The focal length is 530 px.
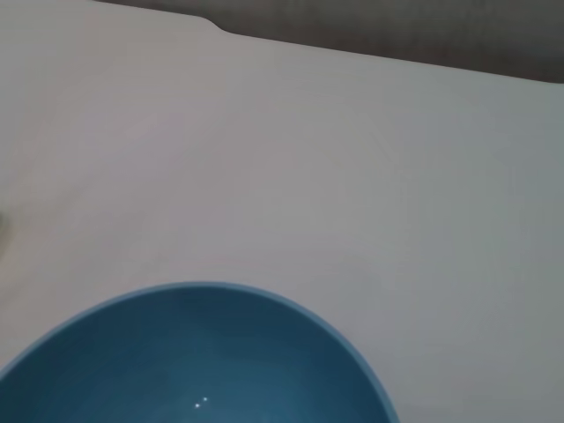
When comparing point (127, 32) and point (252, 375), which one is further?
point (127, 32)

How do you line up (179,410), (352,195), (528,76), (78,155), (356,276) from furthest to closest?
(528,76), (78,155), (352,195), (356,276), (179,410)

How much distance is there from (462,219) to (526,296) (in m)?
0.064

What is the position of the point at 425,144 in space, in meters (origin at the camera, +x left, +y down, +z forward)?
(-0.101, -0.050, 0.394)

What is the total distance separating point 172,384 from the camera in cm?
24.5

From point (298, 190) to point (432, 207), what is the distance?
0.089 metres

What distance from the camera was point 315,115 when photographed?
1.429ft

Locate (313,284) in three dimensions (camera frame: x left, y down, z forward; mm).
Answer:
(-14, 40, 300)

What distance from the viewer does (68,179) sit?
390mm

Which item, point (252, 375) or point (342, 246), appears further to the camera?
point (342, 246)

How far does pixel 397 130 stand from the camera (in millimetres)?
410

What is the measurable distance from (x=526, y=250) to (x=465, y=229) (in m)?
0.035

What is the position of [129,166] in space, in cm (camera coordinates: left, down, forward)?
(11.7, -3.5, 39.8)

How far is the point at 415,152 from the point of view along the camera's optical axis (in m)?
0.388

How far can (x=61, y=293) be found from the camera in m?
0.308

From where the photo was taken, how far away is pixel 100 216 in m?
0.357

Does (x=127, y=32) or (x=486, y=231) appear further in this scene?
(x=127, y=32)

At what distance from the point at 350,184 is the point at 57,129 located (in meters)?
0.251

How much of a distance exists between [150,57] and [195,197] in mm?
235

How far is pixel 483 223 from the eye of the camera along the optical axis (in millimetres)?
329

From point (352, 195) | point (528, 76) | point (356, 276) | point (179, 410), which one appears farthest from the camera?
point (528, 76)

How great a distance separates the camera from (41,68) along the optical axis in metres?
0.532

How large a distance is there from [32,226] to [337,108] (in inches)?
9.66
